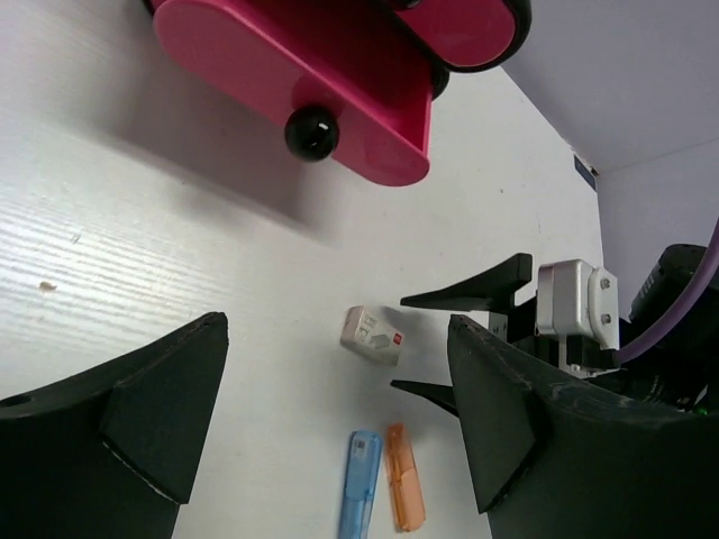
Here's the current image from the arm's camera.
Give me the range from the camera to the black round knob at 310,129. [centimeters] around 23.5cm
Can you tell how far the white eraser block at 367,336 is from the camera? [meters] around 0.355m
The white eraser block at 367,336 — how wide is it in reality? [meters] around 0.032m
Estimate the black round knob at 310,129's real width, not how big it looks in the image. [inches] around 1.2in
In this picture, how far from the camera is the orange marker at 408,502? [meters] around 0.360m
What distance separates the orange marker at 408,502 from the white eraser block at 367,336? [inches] around 5.6in
